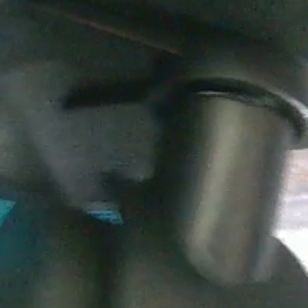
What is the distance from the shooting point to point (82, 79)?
8.2 cm

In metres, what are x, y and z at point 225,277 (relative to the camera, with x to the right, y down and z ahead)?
(0.008, 0.014, 0.073)

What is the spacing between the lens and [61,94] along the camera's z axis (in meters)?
0.085

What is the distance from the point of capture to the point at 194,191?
0.075 meters

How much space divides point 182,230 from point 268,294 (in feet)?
0.043

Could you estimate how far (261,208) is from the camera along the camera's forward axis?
7.7 cm

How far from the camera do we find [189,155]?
0.077 metres

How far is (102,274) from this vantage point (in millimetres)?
73

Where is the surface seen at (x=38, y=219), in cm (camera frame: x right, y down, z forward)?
(-1.5, 0.9, 8.0)

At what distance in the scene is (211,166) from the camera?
0.076 metres

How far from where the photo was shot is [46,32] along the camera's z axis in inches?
2.99

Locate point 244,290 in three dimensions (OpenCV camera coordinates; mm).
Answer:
(10, 16, 74)

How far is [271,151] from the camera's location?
79mm

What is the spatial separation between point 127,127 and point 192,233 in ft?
0.071
